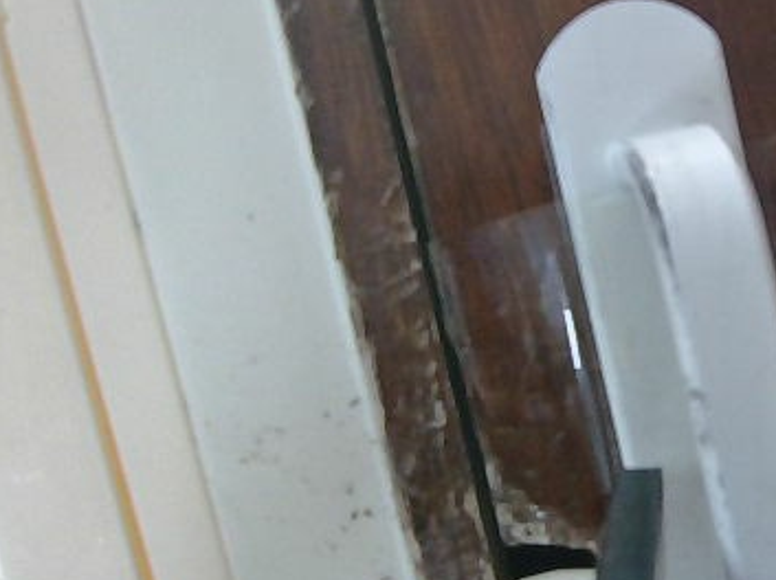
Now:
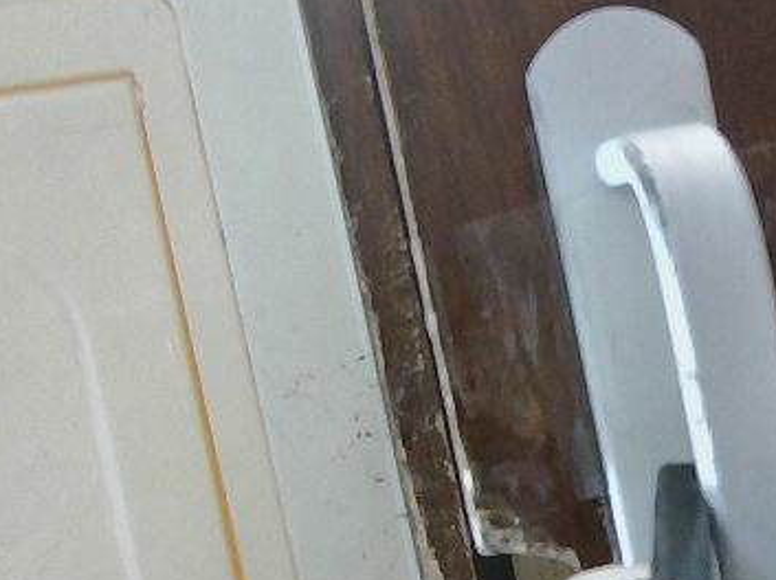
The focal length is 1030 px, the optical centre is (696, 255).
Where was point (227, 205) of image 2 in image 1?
[141, 174]
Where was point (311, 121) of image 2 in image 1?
[264, 41]
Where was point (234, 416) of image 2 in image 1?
[167, 490]
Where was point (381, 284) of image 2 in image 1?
[378, 295]
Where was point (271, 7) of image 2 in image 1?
out of view
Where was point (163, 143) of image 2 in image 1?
[38, 79]
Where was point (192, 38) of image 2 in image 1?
out of view
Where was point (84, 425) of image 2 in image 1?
out of view
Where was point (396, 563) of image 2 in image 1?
out of view
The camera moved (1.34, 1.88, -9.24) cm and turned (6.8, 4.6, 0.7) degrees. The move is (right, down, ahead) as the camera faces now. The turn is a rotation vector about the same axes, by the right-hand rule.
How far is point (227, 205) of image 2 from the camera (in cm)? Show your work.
In image 1: (141, 174)
Lens distortion: small
Without the rotation = (141, 174) rotated by (-6.8, -4.6, -0.7) degrees = (30, 303)
Parallax in x = 30 - 227 = -197 px
Pixels from centre = 30 - 696 = -666 px
Depth = (focal length · move right - pixels from centre · move ahead) / parallax = (1030 · 1.34 - (-666) · (-9.24)) / (-197) = (1380.2 - 6153.84) / (-197) = -4773.64 / (-197) = 24.2 cm
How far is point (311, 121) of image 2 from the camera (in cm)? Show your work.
In image 1: (264, 41)
Lens distortion: small
Without the rotation = (264, 41) rotated by (-6.8, -4.6, -0.7) degrees = (170, 166)
Parallax in x = 170 - 311 = -141 px
Pixels from centre = 170 - 696 = -526 px
Depth = (focal length · move right - pixels from centre · move ahead) / parallax = (1030 · 1.34 - (-526) · (-9.24)) / (-141) = (1380.2 - 4860.24) / (-141) = -3480.04 / (-141) = 24.7 cm
